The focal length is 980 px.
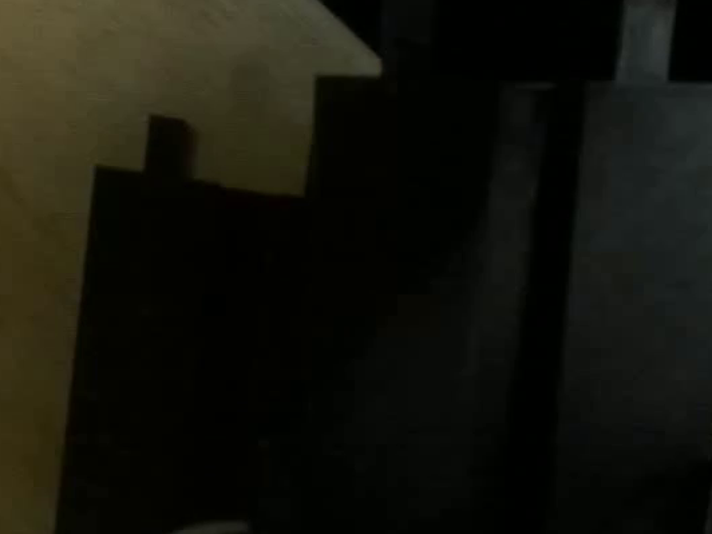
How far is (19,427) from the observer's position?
208 mm

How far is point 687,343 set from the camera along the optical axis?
144mm

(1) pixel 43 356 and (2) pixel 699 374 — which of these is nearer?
(2) pixel 699 374

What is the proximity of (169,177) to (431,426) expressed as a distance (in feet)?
0.300

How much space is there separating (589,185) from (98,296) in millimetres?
106

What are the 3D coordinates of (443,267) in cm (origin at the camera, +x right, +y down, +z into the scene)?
(1.2, 0.0, 14.2)

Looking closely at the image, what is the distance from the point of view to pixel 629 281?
141 mm

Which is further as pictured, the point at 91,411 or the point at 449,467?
the point at 91,411

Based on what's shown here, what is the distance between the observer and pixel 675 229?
0.141 m

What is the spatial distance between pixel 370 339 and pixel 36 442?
10.1 centimetres

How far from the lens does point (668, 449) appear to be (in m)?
0.147

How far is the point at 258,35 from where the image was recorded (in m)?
0.216

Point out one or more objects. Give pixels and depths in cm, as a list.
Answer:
- black bar (640, 363): 14.3 cm

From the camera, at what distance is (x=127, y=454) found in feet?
0.665

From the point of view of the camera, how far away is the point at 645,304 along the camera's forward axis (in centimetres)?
14.2

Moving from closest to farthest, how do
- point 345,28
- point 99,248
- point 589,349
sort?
1. point 589,349
2. point 99,248
3. point 345,28

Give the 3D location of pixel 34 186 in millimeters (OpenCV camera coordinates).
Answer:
(-67, -17, 206)
